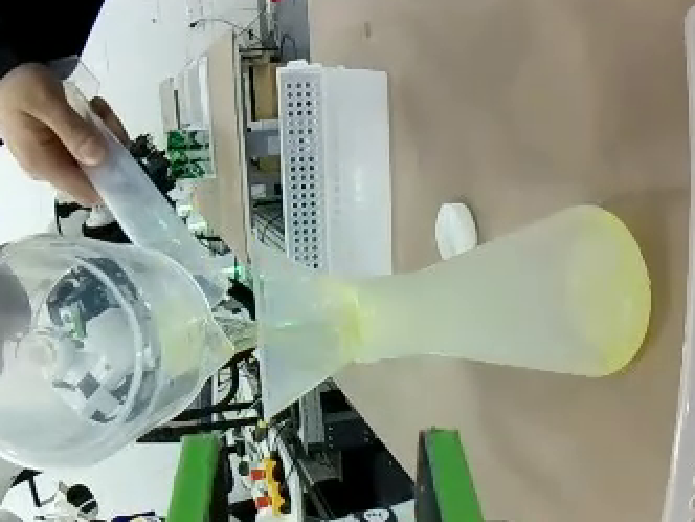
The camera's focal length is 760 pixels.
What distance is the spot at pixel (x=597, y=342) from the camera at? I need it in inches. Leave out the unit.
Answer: 16.2
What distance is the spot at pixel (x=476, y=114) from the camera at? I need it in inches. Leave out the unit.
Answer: 23.7
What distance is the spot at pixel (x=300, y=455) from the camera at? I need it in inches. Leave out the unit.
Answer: 86.5
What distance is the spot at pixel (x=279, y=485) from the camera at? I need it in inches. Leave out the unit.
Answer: 86.0
